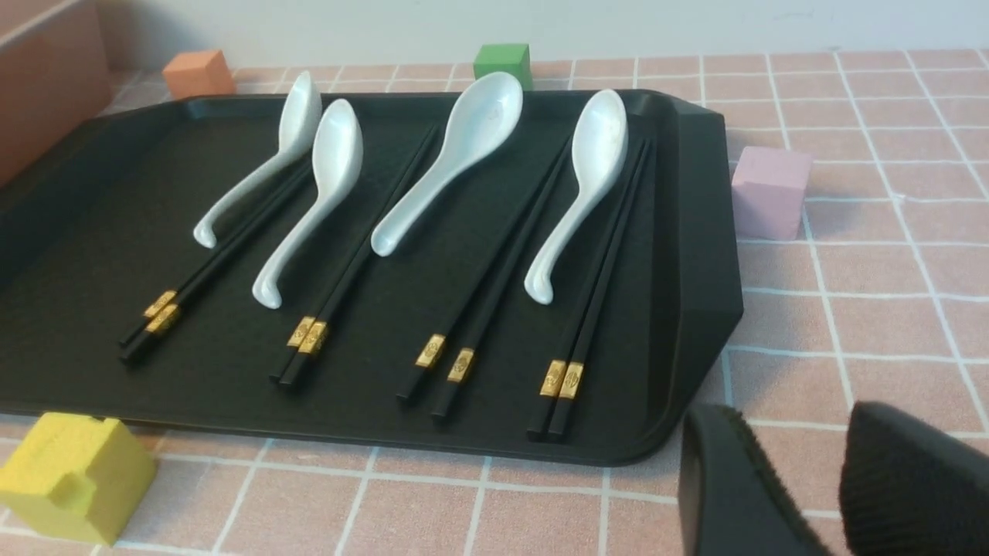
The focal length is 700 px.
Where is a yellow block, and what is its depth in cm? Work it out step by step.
Position in the image: (74, 475)
Edge pixels: (25, 435), (130, 517)
Size in the image = √((130 - 25)² + (517 - 435)²) = 133 px
Physical size ≈ 4.8 cm
Depth = focal length × physical size / size in the image = 700 × 4.8 / 133 = 25.3 cm
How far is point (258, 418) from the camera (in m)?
0.301
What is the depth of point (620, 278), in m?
0.348
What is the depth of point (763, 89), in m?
0.487
